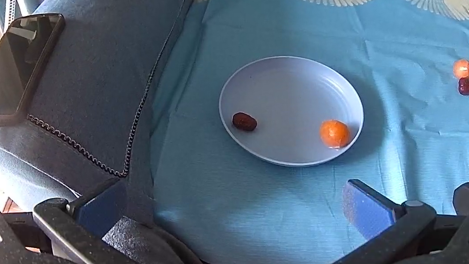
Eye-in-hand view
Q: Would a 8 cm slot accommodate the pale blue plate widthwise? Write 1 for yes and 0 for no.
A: 0
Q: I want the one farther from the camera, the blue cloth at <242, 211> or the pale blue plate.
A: the pale blue plate
